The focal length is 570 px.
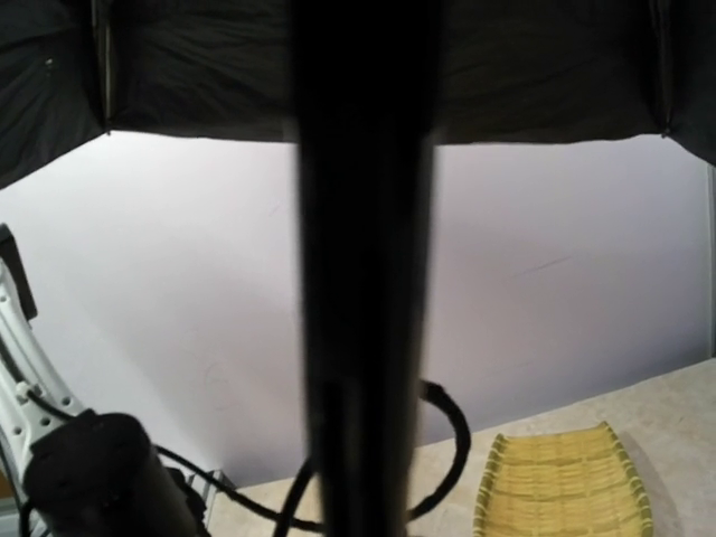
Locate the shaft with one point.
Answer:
(364, 224)

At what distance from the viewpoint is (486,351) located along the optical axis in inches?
28.21

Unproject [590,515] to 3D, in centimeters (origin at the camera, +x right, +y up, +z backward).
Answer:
(23.6, -24.4, -51.5)

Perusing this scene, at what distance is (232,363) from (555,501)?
1.367 feet

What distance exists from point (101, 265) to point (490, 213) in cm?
47.0

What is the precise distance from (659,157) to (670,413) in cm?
30.9

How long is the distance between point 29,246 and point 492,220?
22.19 inches

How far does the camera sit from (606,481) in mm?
535

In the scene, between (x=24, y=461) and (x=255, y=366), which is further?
(x=255, y=366)

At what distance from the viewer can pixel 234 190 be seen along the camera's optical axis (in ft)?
2.076

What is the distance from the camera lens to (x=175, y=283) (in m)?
0.672

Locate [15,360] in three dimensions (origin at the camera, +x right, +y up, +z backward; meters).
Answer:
(-0.215, -0.059, -0.330)

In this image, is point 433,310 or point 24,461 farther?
point 433,310

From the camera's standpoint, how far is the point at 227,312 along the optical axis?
686mm

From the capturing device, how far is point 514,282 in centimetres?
68.3

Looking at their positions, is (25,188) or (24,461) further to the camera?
(25,188)

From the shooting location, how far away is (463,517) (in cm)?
57.6

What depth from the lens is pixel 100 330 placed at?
692mm

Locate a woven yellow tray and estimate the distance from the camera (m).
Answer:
[566, 481], 0.561 m
